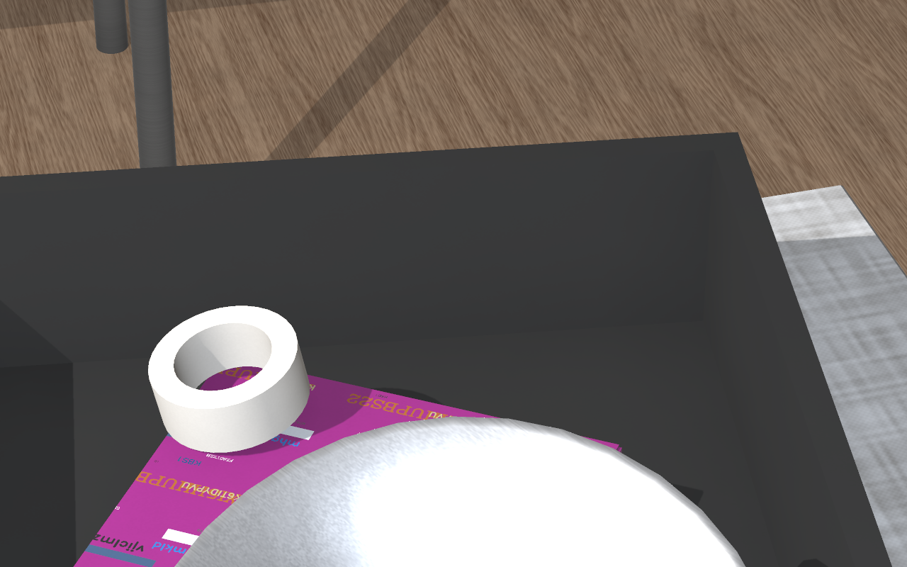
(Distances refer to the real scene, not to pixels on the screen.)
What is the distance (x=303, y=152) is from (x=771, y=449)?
1574 millimetres

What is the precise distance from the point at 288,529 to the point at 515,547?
0.064 meters

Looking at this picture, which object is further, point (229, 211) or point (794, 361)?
point (229, 211)

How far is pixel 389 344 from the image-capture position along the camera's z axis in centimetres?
105.1

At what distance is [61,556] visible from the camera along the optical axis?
95.8 cm

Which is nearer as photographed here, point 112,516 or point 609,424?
point 112,516

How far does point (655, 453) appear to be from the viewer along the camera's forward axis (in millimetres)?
1001

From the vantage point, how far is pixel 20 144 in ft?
8.243

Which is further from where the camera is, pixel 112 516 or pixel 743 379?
pixel 743 379

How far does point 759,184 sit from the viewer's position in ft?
8.085

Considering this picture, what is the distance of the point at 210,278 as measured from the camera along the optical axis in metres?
1.028

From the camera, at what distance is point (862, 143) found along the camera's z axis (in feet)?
8.252

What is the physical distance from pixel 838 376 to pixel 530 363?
0.352 ft

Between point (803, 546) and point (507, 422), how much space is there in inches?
4.89

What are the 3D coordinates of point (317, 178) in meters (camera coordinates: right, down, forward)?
(-0.046, -0.035, 1.009)

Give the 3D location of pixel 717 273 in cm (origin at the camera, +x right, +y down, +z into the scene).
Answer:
(9.1, -0.3, 102.8)

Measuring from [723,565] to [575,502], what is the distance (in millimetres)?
47

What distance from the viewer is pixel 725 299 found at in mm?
1016

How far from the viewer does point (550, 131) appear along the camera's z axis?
2530mm

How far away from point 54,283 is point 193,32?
165.8cm

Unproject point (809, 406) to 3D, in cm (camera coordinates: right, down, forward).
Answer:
(10.8, 3.7, 90.5)
